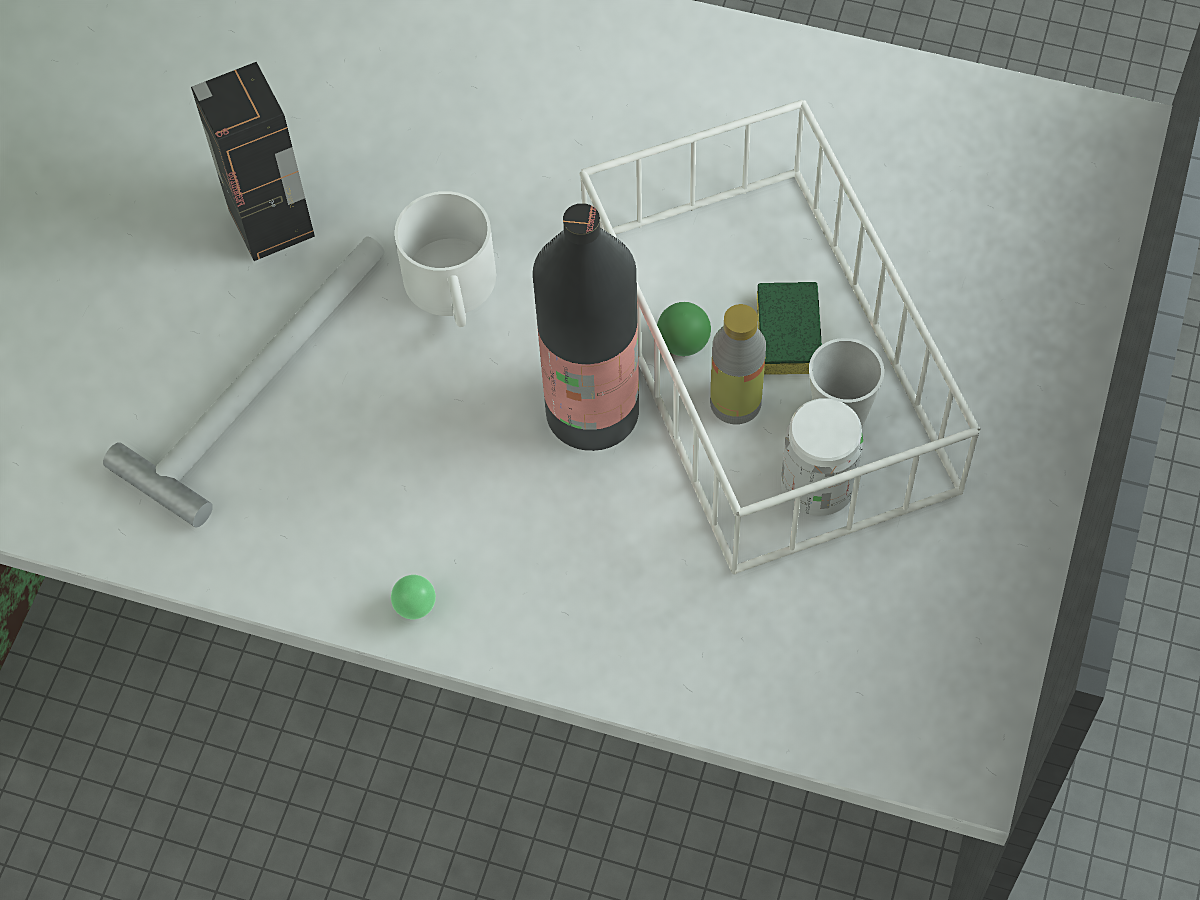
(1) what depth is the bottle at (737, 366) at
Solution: 1.89 metres
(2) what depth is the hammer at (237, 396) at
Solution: 1.98 metres
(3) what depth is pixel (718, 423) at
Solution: 1.98 metres
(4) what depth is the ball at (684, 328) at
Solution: 1.97 metres
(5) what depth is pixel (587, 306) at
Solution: 1.76 metres
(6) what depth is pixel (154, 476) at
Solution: 1.94 metres
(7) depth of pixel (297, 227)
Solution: 2.07 metres
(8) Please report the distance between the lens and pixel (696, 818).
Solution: 2.62 metres
